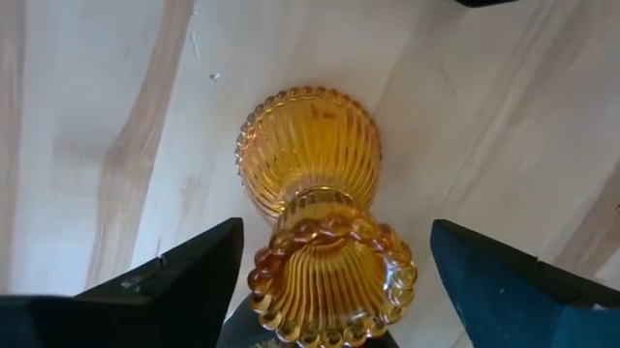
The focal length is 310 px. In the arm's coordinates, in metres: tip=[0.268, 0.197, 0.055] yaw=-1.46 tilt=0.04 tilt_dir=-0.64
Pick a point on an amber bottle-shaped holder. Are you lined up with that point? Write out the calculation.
Amber bottle-shaped holder: at (312, 164)
Where the gripper would land: (340, 232)
Error right in the image ≈ -0.010 m
Error up in the image ≈ 0.020 m
Image right, in the arm's axes = (cos(yaw), sin(yaw)) = (cos(-1.46), sin(-1.46)) = (0.111, -0.994)
Image up, in the arm's axes = (-sin(yaw), cos(yaw)) = (0.994, 0.111)
Move = error right × image right + error up × image up = -0.010 × (0.111, -0.994) + 0.020 × (0.994, 0.111) = (0.019, 0.012) m
Target = tip + move = (0.268, 0.197) + (0.019, 0.012) = (0.287, 0.209) m
Length of the move = √(0.019² + 0.012²) = 0.022 m
Lined up (within 0.02 m)? 0.022 ≥ 0.02, so no
